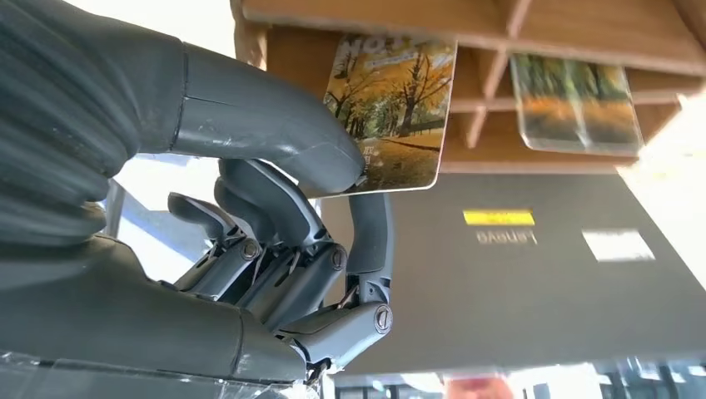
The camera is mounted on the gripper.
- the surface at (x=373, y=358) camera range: 11.4in.
